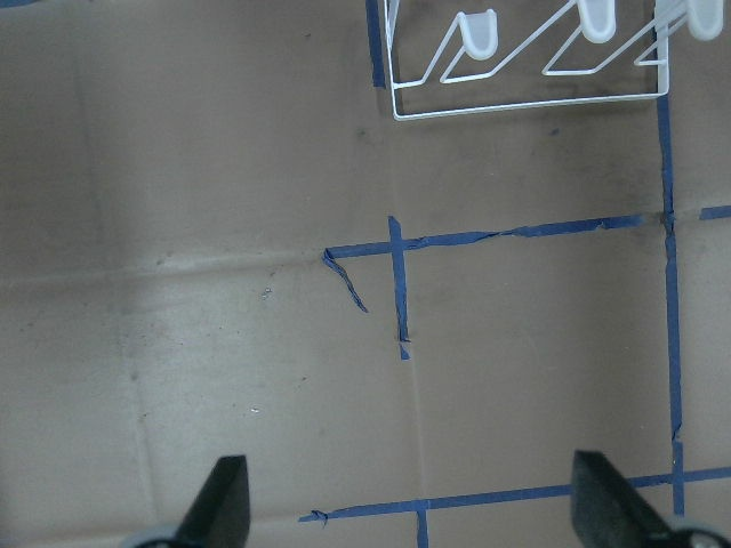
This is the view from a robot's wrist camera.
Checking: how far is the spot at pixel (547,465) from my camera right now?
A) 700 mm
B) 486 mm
B

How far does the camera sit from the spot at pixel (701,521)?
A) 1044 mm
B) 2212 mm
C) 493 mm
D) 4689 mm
C

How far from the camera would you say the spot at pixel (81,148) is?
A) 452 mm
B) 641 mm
A

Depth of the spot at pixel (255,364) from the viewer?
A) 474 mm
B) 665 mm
A

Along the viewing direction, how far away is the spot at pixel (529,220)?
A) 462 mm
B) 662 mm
A

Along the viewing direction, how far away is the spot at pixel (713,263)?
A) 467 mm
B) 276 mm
A

